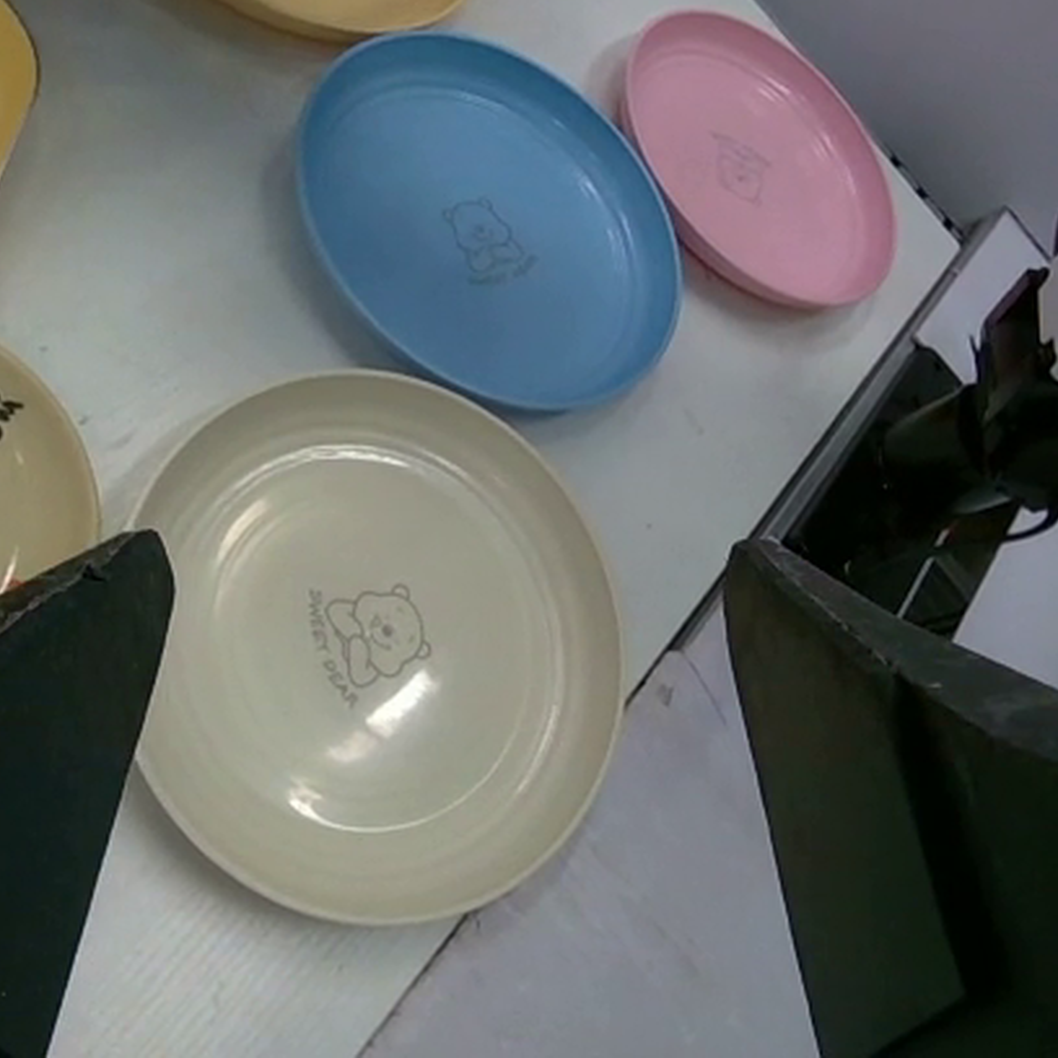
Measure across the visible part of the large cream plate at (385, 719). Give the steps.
Real span ≈ 19.6 cm
Edges: (379, 377), (379, 921)
Span in pixels = 921 - 377 = 544 px
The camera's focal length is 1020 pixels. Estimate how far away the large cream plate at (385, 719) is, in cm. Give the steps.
Distance = focal length × real span / span in pixels = 1020 × 19.6 / 544 = 36.8 cm
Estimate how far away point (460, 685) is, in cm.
39.1
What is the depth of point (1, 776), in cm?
10.0
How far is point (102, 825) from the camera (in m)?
0.126
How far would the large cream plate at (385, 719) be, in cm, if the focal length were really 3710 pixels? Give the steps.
Distance = focal length × real span / span in pixels = 3710 × 19.6 / 544 = 133.7 cm
